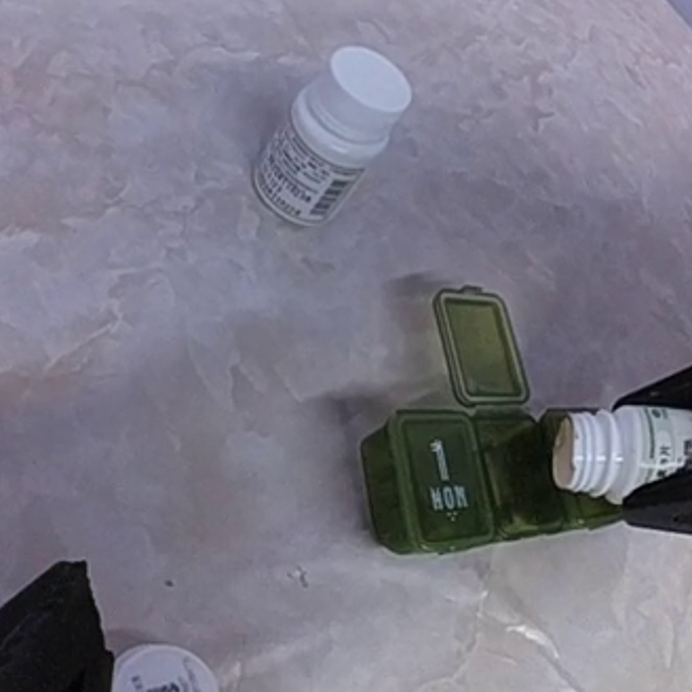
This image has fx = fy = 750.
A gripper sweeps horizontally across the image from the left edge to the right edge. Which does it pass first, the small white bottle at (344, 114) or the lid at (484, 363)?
the small white bottle
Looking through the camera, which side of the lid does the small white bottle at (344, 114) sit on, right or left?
left
